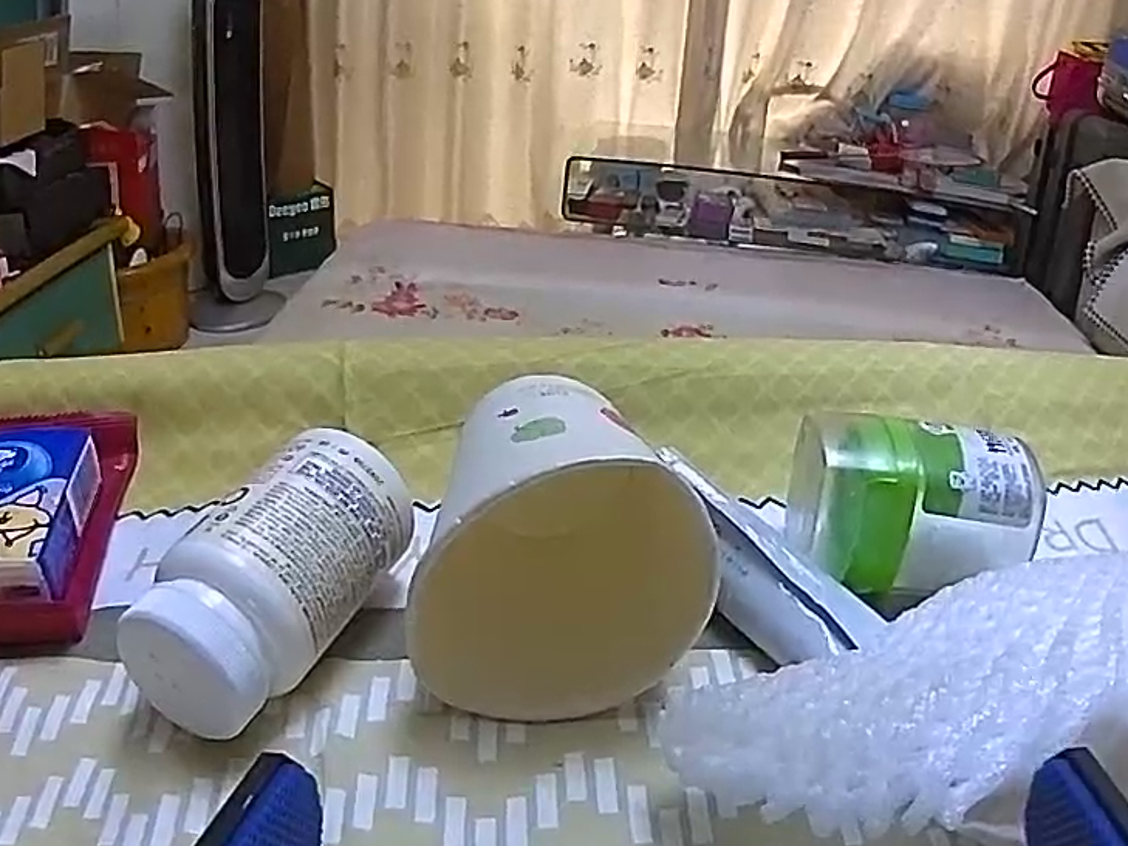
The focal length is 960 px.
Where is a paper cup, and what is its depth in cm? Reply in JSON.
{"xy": [562, 590], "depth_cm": 21.4}
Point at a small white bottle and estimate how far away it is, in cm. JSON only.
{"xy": [245, 603], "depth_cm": 20.3}
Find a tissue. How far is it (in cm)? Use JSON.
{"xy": [992, 673], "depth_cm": 18.0}
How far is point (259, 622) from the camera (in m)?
0.204
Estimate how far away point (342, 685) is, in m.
0.231
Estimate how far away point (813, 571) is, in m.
0.258
